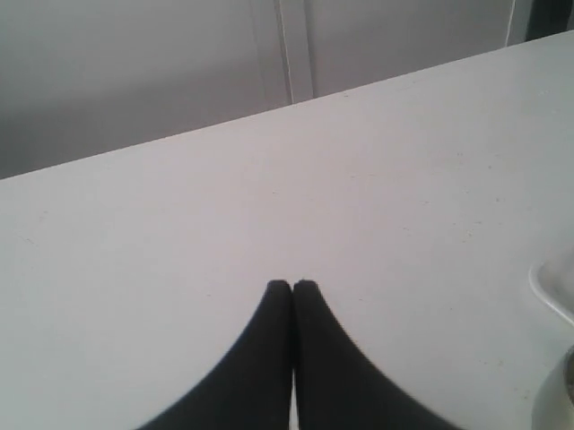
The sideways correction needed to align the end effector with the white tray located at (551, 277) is two hundred eleven millimetres right.
